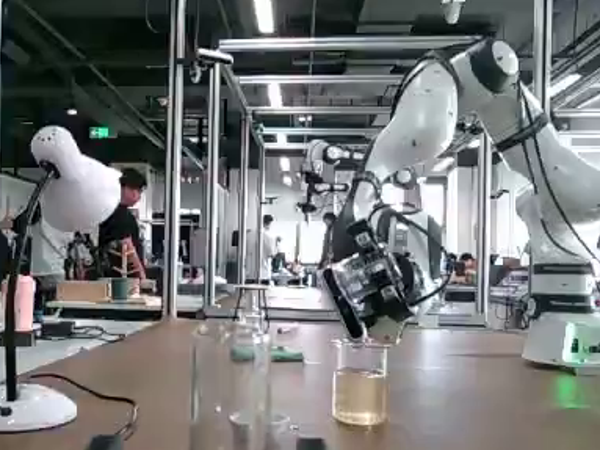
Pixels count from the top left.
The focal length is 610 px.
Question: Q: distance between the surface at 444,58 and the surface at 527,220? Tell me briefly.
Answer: I get 0.39 metres.

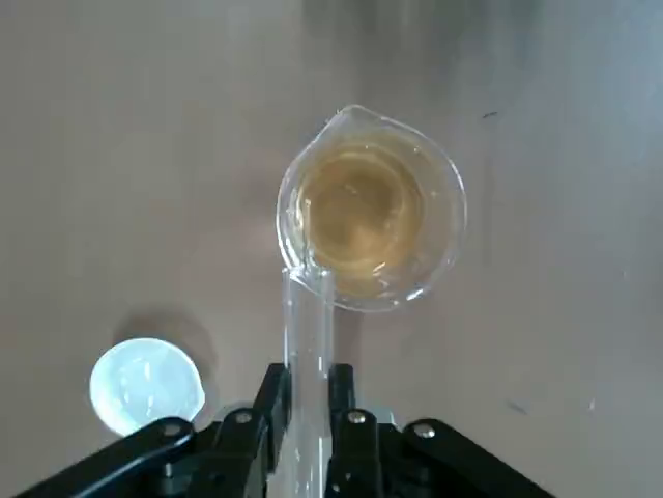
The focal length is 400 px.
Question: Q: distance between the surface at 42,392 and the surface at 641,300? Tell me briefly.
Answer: I get 0.42 metres.

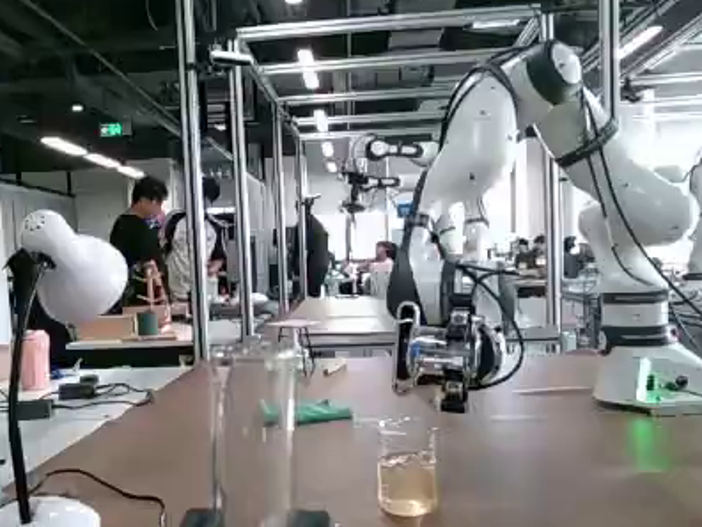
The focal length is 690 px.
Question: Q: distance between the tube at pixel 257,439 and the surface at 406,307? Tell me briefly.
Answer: I get 0.98 metres.

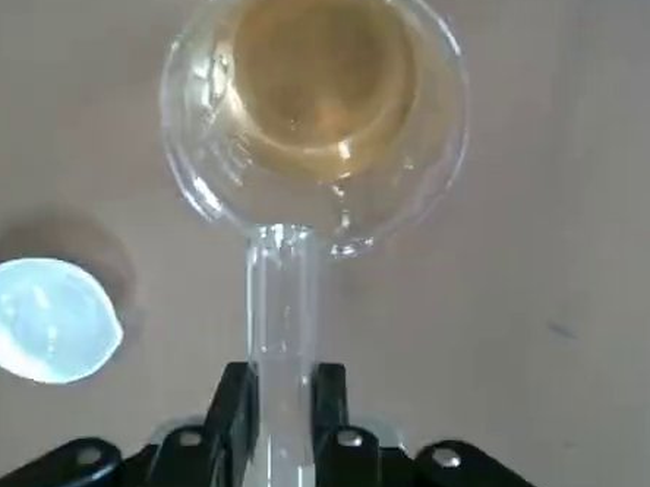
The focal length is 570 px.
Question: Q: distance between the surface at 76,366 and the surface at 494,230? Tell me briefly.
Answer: I get 0.21 metres.

